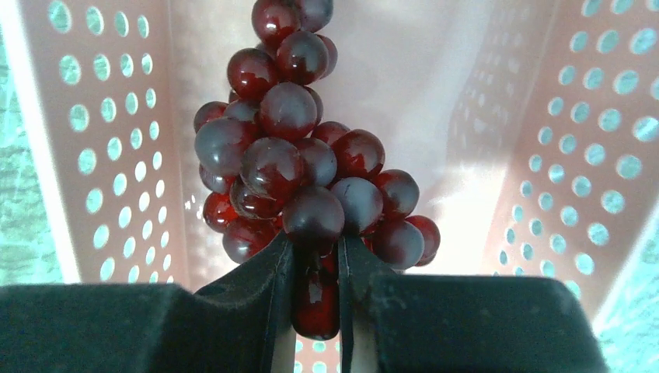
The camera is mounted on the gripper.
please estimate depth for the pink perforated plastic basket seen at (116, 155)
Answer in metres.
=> 0.128
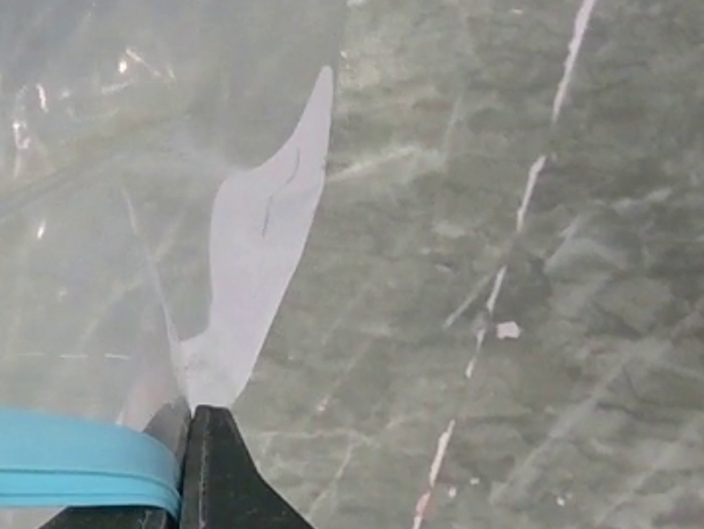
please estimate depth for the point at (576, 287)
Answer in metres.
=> 0.307
